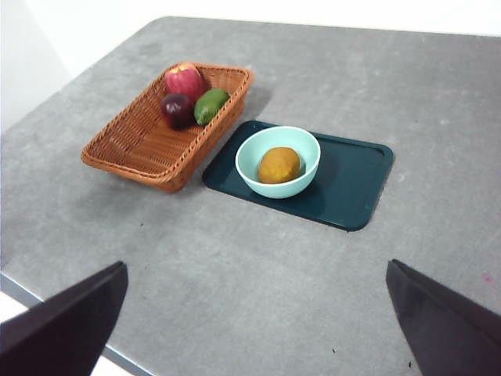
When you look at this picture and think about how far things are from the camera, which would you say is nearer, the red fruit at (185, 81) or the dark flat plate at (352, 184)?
The dark flat plate
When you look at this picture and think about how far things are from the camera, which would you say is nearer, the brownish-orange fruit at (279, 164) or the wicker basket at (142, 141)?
The brownish-orange fruit
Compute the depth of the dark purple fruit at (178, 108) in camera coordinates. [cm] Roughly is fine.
61cm
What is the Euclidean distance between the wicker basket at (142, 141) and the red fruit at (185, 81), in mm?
137mm
